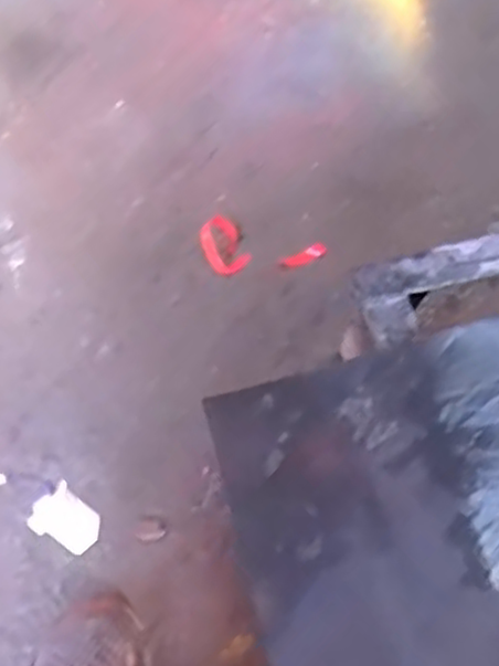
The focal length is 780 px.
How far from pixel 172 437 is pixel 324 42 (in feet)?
1.839

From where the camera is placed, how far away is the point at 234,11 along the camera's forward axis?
105.8 cm

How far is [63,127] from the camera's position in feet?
3.268

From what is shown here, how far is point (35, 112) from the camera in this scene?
1.013 m

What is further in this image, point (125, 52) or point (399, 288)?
point (125, 52)

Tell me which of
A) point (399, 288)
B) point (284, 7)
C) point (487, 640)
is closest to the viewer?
point (487, 640)

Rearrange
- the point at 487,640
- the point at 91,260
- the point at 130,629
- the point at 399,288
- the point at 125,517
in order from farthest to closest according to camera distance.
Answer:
1. the point at 91,260
2. the point at 125,517
3. the point at 130,629
4. the point at 399,288
5. the point at 487,640

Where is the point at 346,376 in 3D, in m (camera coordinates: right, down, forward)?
(0.054, 0.024, 0.434)

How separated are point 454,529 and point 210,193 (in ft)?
2.015

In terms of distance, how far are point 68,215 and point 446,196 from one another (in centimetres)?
44.3

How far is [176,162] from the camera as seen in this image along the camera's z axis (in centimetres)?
94.6

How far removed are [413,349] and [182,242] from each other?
509 mm

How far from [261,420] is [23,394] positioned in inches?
18.07

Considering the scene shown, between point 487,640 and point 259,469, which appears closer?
point 487,640

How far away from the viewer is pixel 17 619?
0.736 metres

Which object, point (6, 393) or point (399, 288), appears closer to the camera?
point (399, 288)

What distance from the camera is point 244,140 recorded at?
94.8 cm

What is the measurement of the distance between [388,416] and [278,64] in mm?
698

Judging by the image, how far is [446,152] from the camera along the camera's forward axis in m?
0.887

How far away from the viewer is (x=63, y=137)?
3.239ft

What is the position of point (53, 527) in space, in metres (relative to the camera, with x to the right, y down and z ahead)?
(-0.068, 0.068, 0.284)

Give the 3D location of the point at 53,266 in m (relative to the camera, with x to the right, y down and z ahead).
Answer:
(-0.223, -0.076, 0.900)

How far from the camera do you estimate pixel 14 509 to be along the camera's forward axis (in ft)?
2.568
